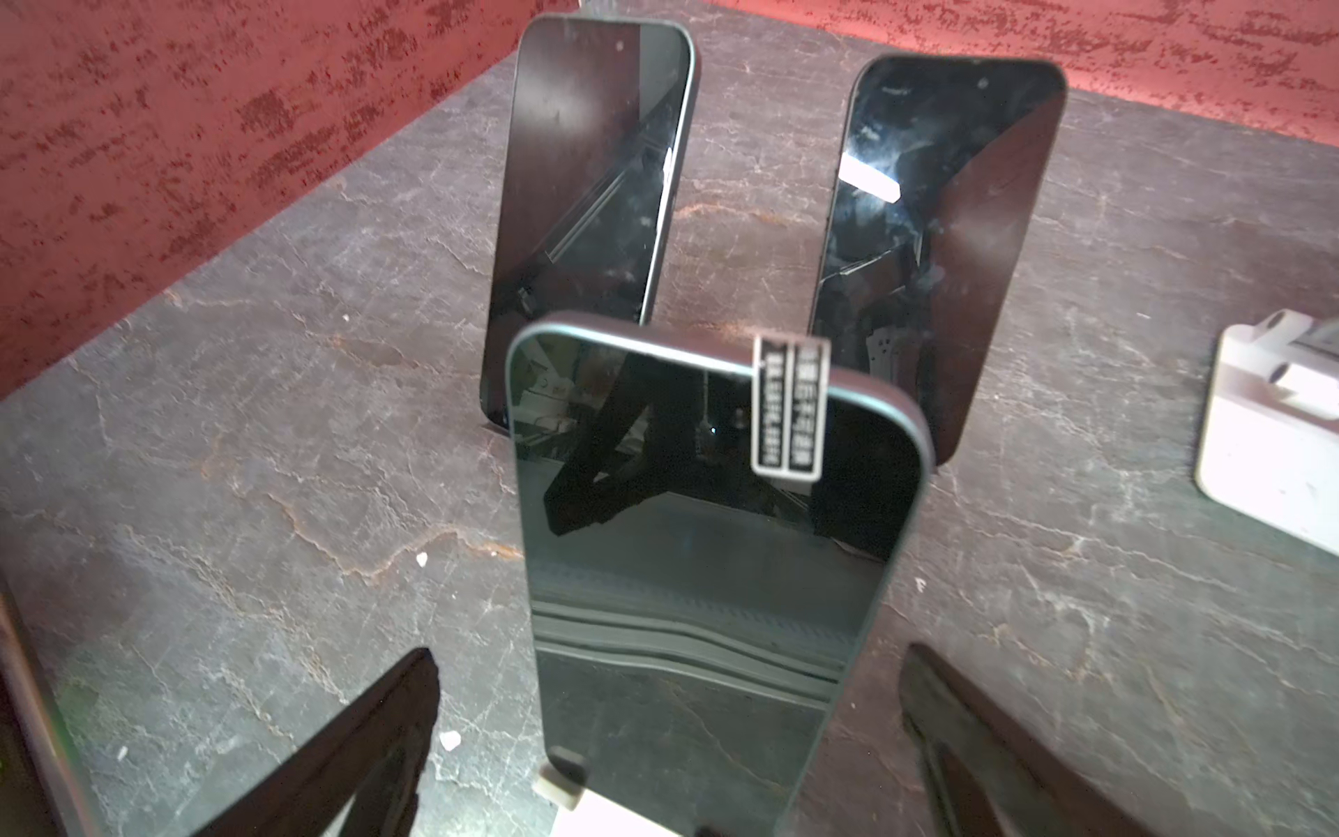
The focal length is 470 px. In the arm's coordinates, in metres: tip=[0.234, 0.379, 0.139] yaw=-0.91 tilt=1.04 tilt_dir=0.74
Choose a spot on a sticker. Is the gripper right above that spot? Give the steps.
Sticker: at (789, 406)
Going straight down, the gripper lands at: (665, 681)
Offset right in the image ≈ 0.027 m
Offset up in the image ≈ 0.028 m
Image right, in the arm's axes = (cos(yaw), sin(yaw)) = (cos(-0.91), sin(-0.91)) = (0.614, -0.790)
Image up, in the arm's axes = (-sin(yaw), cos(yaw)) = (0.790, 0.614)
Move = offset right × image right + offset up × image up = 0.027 × (0.614, -0.790) + 0.028 × (0.790, 0.614) = (0.039, -0.004) m
Goal = tip + move = (0.234, 0.379) + (0.039, -0.004) = (0.273, 0.375) m
Length of the move = √(0.039² + (-0.004)²) = 0.039 m
Lined up (within 0.02 m)? 0.039 ≥ 0.02, so no
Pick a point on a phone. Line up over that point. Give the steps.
Phone: at (709, 579)
Going straight down, the gripper lands at: (665, 681)
Offset right in the image ≈ 0.013 m
Offset up in the image ≈ 0.014 m
Image right, in the arm's axes = (cos(yaw), sin(yaw)) = (cos(-0.91), sin(-0.91)) = (0.614, -0.790)
Image up, in the arm's axes = (-sin(yaw), cos(yaw)) = (0.790, 0.614)
Move = offset right × image right + offset up × image up = 0.013 × (0.614, -0.790) + 0.014 × (0.790, 0.614) = (0.019, -0.002) m
Goal = tip + move = (0.234, 0.379) + (0.019, -0.002) = (0.253, 0.377) m
Length of the move = √(0.019² + (-0.002)²) = 0.019 m
Lined up already (within 0.02 m)? 0.019 < 0.02, so yes
